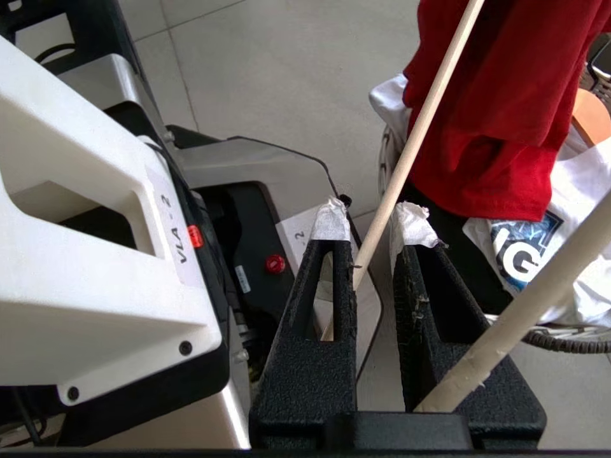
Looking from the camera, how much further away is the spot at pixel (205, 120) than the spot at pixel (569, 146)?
It's 48.2 centimeters deeper.
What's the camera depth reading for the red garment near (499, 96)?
I'd say 37.3 centimeters.
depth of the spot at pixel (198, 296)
33.5 centimeters from the camera.
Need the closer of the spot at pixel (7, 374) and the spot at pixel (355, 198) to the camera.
The spot at pixel (7, 374), I think.
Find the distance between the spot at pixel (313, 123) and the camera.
92.3 centimeters.
